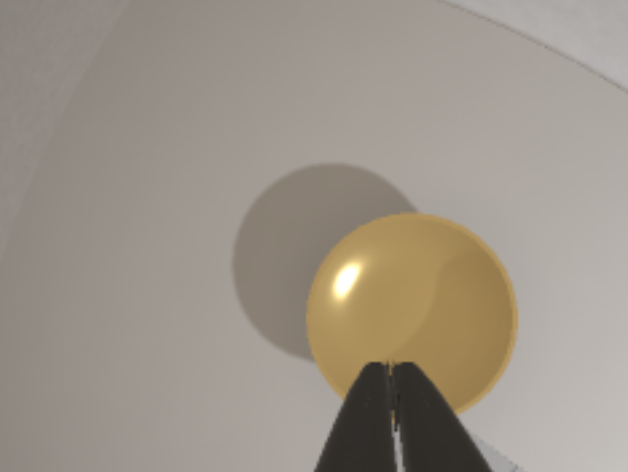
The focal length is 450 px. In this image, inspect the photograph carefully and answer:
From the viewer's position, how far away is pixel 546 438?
0.730ft

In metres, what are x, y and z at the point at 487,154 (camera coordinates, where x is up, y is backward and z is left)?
(0.053, -0.260, -0.104)

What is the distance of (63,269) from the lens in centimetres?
33.5

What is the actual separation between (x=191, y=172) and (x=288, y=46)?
0.112 metres

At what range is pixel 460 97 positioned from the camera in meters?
0.270

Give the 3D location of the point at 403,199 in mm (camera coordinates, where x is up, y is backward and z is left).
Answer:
(23, -269, -54)

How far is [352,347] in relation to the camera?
25.5cm

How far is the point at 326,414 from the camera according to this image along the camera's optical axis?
26.0 cm

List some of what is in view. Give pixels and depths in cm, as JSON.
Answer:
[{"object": "bowl", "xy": [414, 307], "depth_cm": 25.2}]

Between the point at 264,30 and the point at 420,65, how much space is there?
0.388 ft

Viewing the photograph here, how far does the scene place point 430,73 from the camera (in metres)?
0.278

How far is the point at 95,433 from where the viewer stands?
1.003 ft

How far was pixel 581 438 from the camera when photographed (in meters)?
0.216
